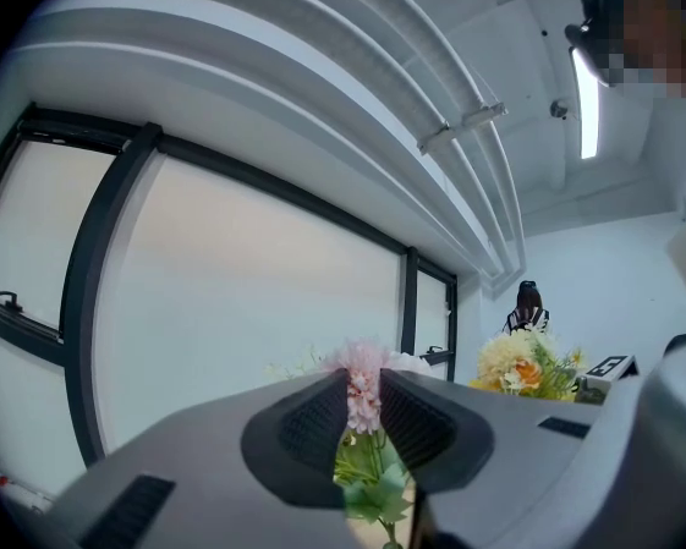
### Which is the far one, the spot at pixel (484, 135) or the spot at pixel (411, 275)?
spot at pixel (411, 275)

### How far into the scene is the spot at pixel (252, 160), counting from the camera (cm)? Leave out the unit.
73.7

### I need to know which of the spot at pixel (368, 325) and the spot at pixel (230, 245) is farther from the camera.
spot at pixel (368, 325)

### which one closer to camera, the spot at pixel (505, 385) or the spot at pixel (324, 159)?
spot at pixel (505, 385)

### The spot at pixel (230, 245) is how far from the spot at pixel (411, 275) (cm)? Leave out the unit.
120.3

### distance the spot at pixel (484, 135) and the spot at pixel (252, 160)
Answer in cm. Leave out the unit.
109.6

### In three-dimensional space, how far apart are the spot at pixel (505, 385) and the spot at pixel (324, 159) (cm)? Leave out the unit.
86.0

